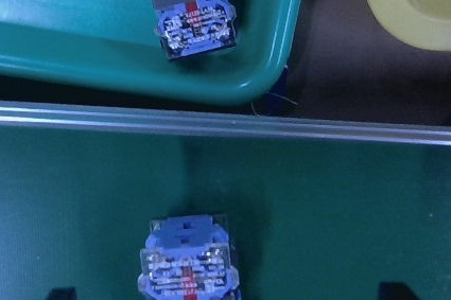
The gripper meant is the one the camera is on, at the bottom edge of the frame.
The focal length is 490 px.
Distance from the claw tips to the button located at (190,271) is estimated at 1.0 inches.
